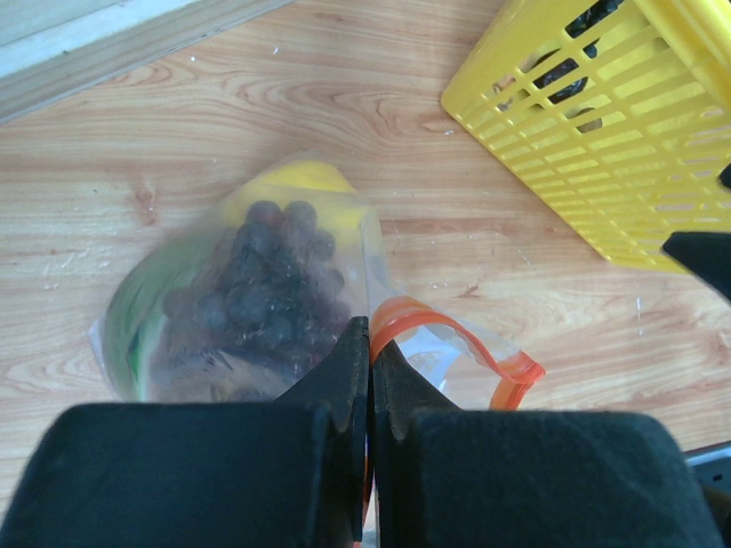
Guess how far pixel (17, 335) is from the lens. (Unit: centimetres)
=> about 30.0 centimetres
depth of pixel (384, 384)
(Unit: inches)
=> about 3.6 inches
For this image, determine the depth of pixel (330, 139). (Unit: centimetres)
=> about 37.1 centimetres
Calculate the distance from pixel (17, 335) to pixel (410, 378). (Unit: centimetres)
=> about 32.3 centimetres
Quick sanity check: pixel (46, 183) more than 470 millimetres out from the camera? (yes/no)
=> no
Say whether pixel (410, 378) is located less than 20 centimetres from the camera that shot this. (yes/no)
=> yes
